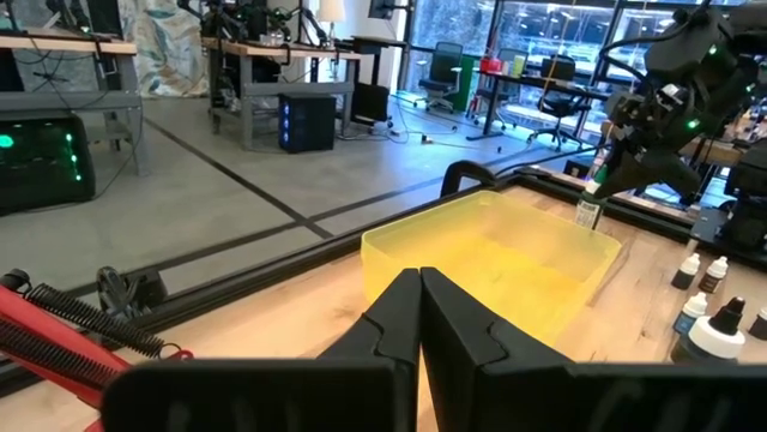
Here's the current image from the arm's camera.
<question>gap between jaw tips and the yellow tray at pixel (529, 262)? Use a full sentence.</question>
<answer>The gap between the jaw tips and the yellow tray is about 44.0 centimeters.</answer>
<question>Please find the distance between the white cap at pixel (696, 304) and the gripper's fingertips. Reply in plain English.</question>
<answer>Straight-line range from the fingertips to the white cap at pixel (696, 304): 43.4 centimeters.</answer>
